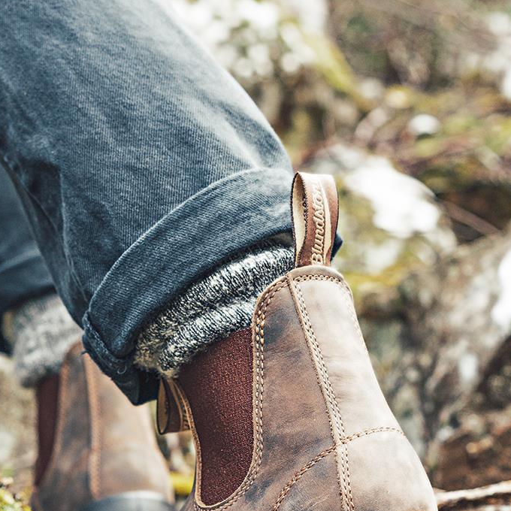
How distant is the brown leather boot @ x=275, y=494 from the gray ribbed sock @ x=211, y=308? Give it in inches. Roughly is fine. Answer: ~5 inches
Tell me how far it is between the leather pull loop @ x=313, y=218 and the rolled-up denim cuff @ x=179, y=265. Give it in inches. Roughly is fine. Answer: ~3 inches
Is the gap between the camera and point x=121, y=256 smaller than 20 inches? (yes/no) Answer: no
